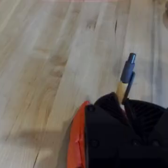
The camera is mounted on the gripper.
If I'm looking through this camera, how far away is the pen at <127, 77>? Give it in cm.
around 19.7 centimeters
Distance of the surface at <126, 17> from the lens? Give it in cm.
around 53.3 centimeters
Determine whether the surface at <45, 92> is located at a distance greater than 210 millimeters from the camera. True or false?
true
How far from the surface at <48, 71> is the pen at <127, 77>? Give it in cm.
around 25.3 centimeters
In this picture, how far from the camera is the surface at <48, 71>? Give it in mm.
around 409 millimeters
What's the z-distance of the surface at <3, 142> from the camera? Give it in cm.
around 32.8 centimeters
